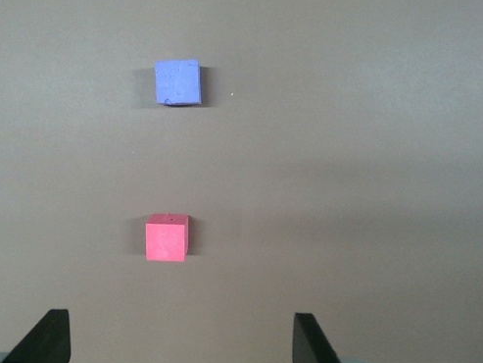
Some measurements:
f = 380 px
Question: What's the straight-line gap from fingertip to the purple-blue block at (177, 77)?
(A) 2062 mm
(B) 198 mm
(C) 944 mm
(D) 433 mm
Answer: D

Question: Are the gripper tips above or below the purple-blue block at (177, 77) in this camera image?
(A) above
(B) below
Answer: B

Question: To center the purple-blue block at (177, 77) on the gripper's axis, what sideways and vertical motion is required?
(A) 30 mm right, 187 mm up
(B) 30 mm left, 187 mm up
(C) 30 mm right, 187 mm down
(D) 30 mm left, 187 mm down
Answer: B

